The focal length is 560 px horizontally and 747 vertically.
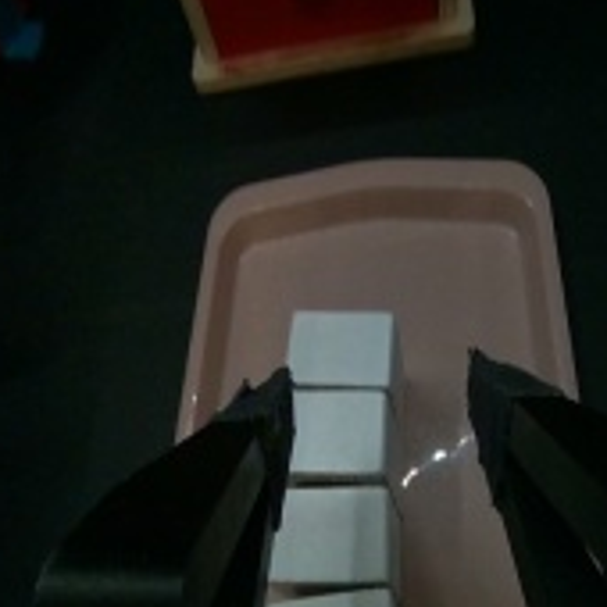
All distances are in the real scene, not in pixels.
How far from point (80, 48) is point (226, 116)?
12.1 cm

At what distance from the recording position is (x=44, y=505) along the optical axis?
0.241 meters

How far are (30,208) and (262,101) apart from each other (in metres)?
0.133

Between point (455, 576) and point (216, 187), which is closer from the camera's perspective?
point (455, 576)

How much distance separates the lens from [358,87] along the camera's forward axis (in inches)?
11.64

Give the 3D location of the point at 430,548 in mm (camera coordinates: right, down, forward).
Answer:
(45, 66, 197)

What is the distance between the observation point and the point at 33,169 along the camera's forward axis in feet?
1.081

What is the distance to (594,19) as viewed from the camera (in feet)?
0.904

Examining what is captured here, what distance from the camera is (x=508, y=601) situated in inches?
7.19

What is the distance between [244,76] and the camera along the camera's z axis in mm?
308

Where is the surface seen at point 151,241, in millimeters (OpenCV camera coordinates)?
(-74, -23, 286)

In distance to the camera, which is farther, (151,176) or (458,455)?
(151,176)

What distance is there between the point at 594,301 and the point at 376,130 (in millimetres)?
121

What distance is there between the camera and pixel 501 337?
22.2 centimetres

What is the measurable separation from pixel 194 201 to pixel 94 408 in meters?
0.089

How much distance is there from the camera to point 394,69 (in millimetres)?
294

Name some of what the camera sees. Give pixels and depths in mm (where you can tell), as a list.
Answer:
- salmon-pink plate (487, 258): 238 mm
- sushi roll (333, 501)

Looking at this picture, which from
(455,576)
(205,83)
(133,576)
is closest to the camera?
(133,576)
